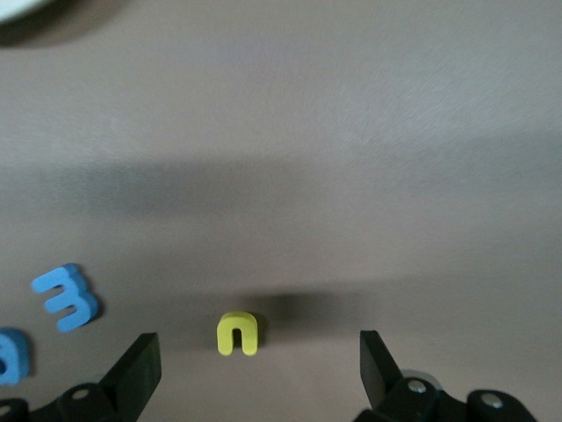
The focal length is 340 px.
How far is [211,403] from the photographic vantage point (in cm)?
21.7

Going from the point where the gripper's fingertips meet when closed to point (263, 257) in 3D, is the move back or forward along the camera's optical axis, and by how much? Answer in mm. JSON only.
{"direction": "forward", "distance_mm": 36}

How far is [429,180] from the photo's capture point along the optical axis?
19.0cm

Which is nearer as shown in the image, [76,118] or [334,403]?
[76,118]

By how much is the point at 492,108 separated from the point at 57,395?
1.034ft

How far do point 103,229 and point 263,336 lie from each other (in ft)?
0.378

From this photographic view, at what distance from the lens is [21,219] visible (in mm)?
199

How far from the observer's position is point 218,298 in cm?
20.4

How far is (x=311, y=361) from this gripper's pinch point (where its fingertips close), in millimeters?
63

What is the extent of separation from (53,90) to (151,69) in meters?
0.057

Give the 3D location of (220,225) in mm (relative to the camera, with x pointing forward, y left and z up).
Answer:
(197, 36, -8)

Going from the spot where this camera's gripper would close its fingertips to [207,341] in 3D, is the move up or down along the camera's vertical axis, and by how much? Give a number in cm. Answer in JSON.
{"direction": "down", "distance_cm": 2.0}

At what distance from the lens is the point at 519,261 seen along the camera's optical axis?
0.646ft

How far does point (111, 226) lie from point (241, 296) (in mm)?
87

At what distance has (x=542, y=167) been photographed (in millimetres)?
188

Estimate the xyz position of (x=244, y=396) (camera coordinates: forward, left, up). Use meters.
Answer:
(0.215, 0.025, -0.117)

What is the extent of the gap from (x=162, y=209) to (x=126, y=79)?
74 millimetres

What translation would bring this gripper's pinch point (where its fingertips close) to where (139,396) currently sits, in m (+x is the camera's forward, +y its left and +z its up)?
(-0.037, 0.043, -0.009)

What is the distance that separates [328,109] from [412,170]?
0.057 metres

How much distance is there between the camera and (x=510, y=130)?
0.185 meters

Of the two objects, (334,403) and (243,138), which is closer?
(243,138)

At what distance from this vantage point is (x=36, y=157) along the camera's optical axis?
193 mm

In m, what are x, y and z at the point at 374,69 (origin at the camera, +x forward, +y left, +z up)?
(0.181, -0.049, 0.076)

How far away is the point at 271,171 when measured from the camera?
0.191m

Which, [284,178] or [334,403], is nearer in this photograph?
[284,178]
